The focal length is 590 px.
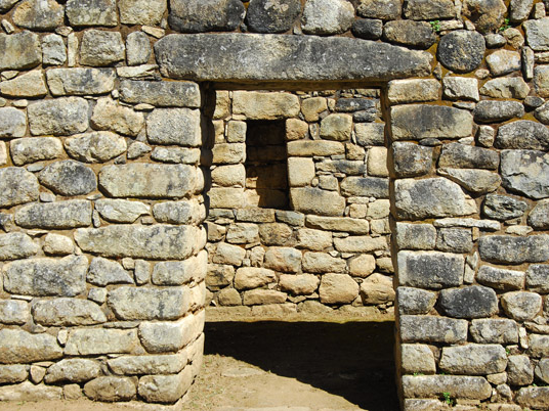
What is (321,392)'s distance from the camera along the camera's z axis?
460 cm

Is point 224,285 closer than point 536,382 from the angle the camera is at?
No

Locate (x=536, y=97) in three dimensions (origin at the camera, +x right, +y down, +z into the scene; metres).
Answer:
(1.77, -0.73, 3.96)

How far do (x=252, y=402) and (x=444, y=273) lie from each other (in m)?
1.71

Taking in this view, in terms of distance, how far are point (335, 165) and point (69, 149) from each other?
11.7ft

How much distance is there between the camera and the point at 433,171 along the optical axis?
4017 millimetres

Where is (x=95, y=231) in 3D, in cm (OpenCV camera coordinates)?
(-120, 18, 402)

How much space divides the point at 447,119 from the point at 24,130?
2.88 metres

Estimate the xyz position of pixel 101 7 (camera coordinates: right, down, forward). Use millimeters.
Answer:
(-1161, -1334, 4011)

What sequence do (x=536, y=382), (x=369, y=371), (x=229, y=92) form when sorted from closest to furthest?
(x=536, y=382), (x=369, y=371), (x=229, y=92)

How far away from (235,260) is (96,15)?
3659 mm

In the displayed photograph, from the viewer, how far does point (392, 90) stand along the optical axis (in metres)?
4.03

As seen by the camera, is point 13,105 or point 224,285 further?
point 224,285

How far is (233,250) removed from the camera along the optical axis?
7.03m

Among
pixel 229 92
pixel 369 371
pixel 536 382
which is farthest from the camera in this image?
pixel 229 92

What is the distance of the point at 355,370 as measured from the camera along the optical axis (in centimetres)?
512

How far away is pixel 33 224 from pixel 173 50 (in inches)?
59.6

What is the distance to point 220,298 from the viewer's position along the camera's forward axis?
7.07m

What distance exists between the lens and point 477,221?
395 cm

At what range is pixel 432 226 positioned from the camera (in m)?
3.98

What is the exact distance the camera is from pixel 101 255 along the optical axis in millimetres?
4011

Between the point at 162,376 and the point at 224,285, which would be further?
the point at 224,285

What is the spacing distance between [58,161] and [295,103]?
3.46 meters
